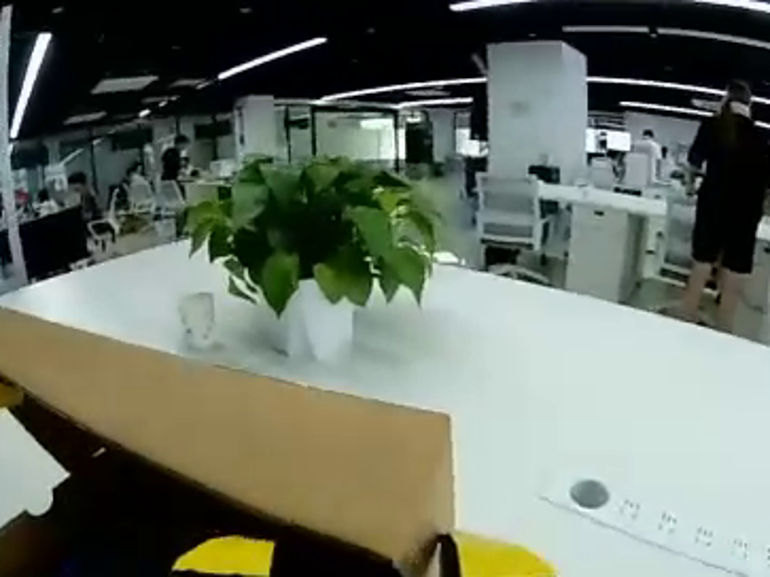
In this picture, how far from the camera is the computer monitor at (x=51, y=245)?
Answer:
Approximately 206.9 centimeters
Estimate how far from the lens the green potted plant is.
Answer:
Approximately 57.2 centimeters
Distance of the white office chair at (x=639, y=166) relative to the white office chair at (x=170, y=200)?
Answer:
Approximately 558.0 centimeters
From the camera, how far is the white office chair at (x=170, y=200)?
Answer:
Approximately 498.7 centimeters
